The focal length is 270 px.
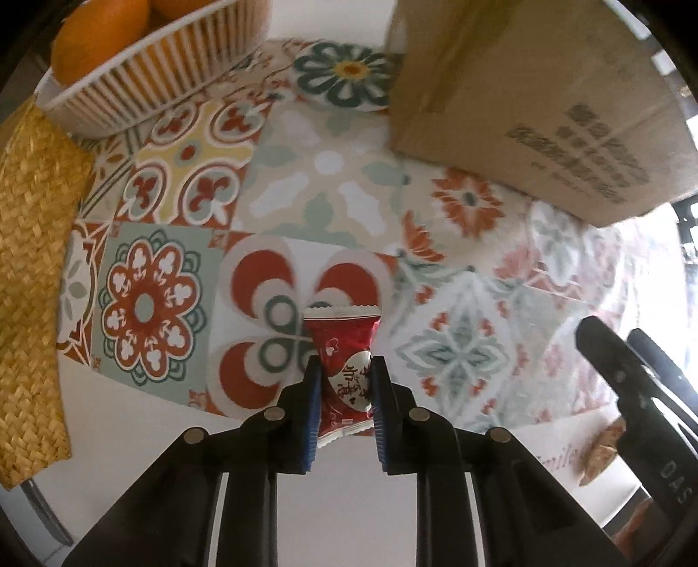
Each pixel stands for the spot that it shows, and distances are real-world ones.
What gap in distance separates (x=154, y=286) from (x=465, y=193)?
19.6 centimetres

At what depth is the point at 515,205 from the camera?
0.515 feet

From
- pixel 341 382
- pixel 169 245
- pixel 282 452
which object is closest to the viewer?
pixel 282 452

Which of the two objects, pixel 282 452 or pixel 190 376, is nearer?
pixel 282 452

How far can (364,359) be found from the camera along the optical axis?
10.9 centimetres

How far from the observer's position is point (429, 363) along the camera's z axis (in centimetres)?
13.9

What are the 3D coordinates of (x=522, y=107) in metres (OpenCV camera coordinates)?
(0.080, -0.086, 0.078)

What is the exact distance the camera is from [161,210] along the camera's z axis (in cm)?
12.6

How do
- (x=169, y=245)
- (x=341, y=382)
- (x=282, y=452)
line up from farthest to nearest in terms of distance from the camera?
(x=169, y=245) > (x=341, y=382) > (x=282, y=452)

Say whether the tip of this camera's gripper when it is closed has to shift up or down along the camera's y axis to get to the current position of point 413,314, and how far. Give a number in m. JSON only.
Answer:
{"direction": "up", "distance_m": 0.025}

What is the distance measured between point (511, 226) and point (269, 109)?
181 millimetres

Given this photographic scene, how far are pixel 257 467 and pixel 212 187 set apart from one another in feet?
0.47

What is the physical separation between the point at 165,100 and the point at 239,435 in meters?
0.21

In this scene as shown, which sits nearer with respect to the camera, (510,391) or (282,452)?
(282,452)

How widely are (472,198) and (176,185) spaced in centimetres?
18.6

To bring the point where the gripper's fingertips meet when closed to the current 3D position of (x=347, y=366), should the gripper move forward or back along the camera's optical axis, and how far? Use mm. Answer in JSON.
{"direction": "back", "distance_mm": 24}

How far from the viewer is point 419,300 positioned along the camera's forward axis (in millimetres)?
141

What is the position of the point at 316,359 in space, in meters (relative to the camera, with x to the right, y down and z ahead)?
(-0.012, 0.027, 0.111)

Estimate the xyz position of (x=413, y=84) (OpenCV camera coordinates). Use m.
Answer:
(0.033, -0.104, 0.097)

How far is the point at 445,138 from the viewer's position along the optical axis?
11.8 centimetres

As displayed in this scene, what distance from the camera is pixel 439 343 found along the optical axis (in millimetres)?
141

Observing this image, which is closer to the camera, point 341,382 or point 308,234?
point 341,382

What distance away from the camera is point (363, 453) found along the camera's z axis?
130 mm

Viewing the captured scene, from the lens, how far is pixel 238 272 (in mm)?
130

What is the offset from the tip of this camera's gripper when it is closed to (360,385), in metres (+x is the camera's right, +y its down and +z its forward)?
(0.006, 0.002, -0.024)

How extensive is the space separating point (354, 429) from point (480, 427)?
9.1cm

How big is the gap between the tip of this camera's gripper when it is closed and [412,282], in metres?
0.06
